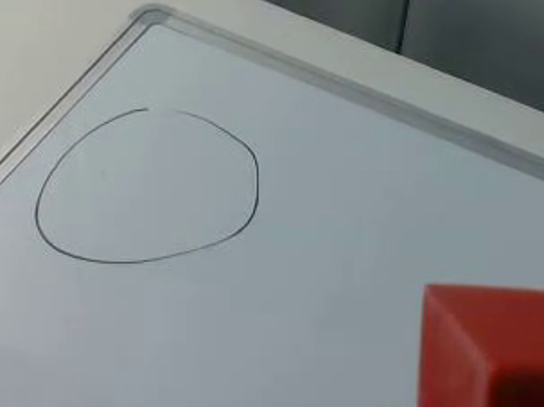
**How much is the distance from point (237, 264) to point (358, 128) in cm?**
13.4 centimeters

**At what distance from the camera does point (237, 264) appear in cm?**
62.1 centimeters

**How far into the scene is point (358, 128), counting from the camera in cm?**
69.6 centimeters

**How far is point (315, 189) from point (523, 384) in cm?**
56.8 centimeters

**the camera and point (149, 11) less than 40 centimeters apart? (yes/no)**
no

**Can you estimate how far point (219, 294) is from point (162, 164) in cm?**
10.3 centimeters

